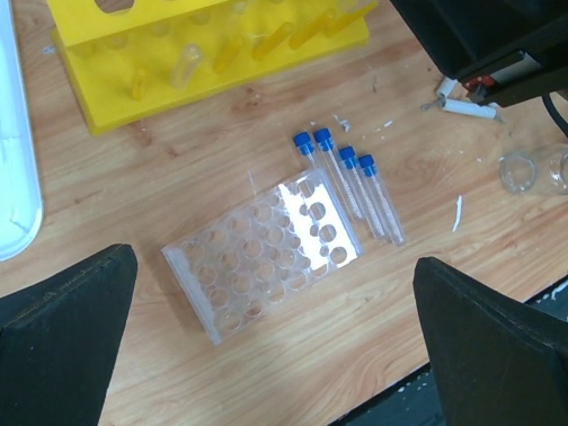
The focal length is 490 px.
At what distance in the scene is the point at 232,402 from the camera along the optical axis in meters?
0.386

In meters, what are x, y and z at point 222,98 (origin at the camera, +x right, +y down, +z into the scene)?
(-0.048, -0.089, 0.374)

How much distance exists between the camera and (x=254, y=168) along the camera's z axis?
1.261ft

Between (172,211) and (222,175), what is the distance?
4.7 cm

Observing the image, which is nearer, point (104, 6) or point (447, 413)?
point (447, 413)

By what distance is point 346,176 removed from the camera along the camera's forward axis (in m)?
0.404

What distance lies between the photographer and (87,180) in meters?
0.345

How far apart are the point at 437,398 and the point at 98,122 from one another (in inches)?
14.61

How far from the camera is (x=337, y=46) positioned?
38.8 centimetres

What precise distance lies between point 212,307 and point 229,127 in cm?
13.9

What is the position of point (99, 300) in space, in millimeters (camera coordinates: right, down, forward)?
(-46, 22, 121)

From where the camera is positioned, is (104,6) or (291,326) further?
(291,326)

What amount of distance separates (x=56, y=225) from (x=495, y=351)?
0.317 metres

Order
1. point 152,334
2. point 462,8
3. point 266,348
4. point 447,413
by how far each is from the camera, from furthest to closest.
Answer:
point 266,348 → point 152,334 → point 462,8 → point 447,413

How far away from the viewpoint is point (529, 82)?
0.214m

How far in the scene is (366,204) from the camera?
1.355 feet

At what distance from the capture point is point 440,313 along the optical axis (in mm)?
126

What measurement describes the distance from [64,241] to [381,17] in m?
0.314

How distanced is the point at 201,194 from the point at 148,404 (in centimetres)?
16.2

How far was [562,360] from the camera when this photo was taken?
0.244ft

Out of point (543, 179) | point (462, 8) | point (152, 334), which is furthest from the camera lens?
point (543, 179)

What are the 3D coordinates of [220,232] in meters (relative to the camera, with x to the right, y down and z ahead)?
(-0.049, 0.015, 0.374)
